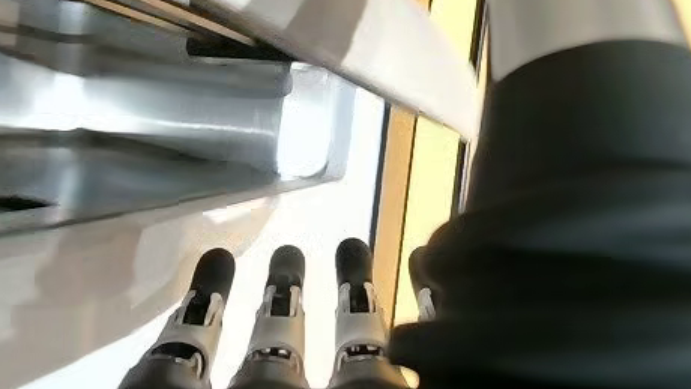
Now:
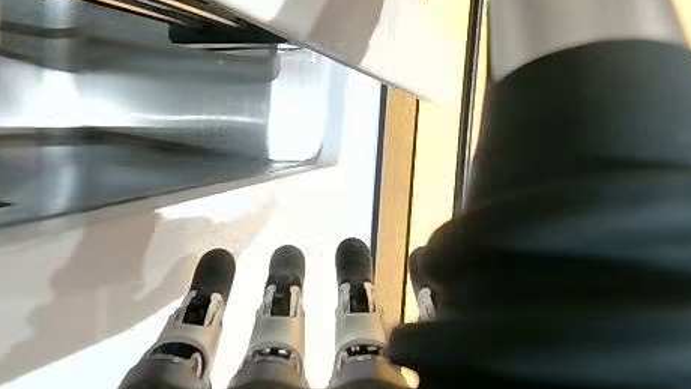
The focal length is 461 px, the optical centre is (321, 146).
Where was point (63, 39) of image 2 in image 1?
[76, 44]
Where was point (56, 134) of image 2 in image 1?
[63, 136]
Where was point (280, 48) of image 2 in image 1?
[293, 68]
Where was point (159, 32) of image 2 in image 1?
[176, 44]
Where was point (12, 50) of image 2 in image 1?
[26, 52]
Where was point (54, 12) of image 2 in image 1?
[70, 19]
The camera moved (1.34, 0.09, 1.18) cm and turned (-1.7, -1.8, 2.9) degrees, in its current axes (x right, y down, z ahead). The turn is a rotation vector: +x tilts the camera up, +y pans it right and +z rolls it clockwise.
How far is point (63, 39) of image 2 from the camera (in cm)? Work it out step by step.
In image 1: (76, 44)
Lens distortion: small
Without the rotation = (76, 44) rotated by (1.7, 1.8, -2.9) degrees = (88, 43)
Shift in x = 88 - 63 = 25 px
Pixels from centre = 88 - 321 = -233 px
Depth = (focal length · move right - pixels from centre · move ahead) / shift = (461 · 1.34 - (-233) · 1.18) / 25 = (617.74 - (-274.94)) / 25 = 892.68 / 25 = 35.7 cm
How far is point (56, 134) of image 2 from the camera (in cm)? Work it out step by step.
In image 1: (63, 136)
Lens distortion: small
Without the rotation = (63, 136) rotated by (1.7, 1.8, -2.9) degrees = (81, 135)
Shift in x = 81 - 56 = 25 px
Pixels from centre = 81 - 321 = -240 px
Depth = (focal length · move right - pixels from centre · move ahead) / shift = (461 · 1.34 - (-240) · 1.18) / 25 = (617.74 - (-283.2)) / 25 = 900.94 / 25 = 36.0 cm
